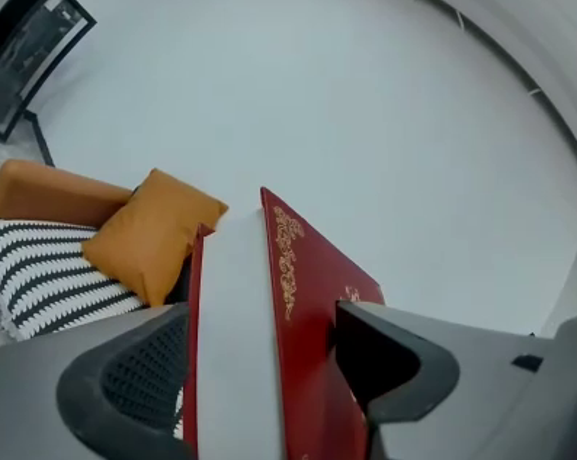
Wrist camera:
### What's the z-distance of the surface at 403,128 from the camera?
I'd estimate 0.942m.

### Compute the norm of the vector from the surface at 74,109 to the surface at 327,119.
About 1.736m, straight-line.

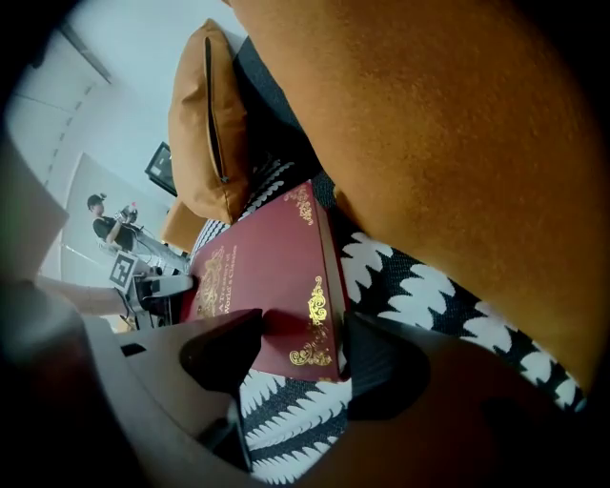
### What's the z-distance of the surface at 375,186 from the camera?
I'd estimate 0.084m.

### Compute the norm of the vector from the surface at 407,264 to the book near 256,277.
About 0.127m, straight-line.

